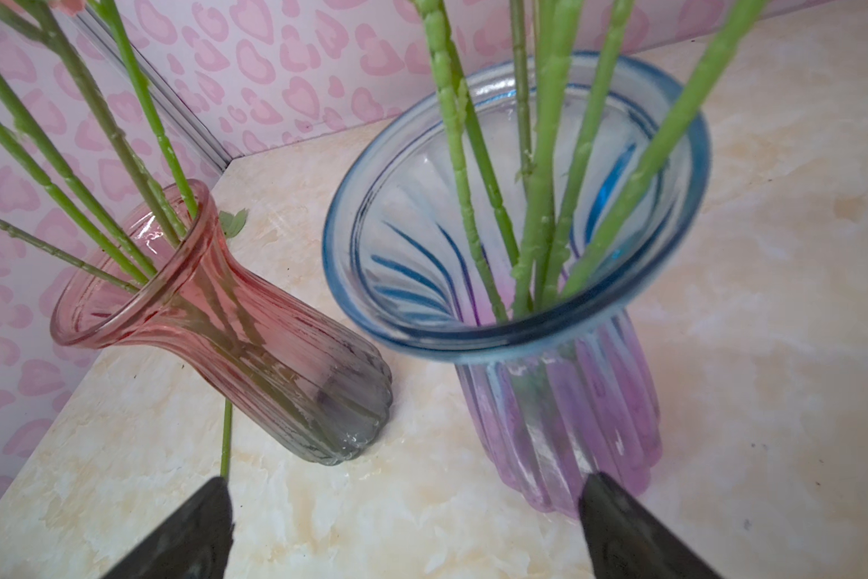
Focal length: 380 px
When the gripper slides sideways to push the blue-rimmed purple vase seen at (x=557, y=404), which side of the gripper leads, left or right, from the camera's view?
Right.
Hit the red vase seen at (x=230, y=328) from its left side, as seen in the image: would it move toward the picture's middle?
Yes.
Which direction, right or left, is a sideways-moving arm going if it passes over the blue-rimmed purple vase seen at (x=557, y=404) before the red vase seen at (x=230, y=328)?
Left.
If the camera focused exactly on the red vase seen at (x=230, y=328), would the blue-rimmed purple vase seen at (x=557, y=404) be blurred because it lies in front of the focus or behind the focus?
In front of the focus.
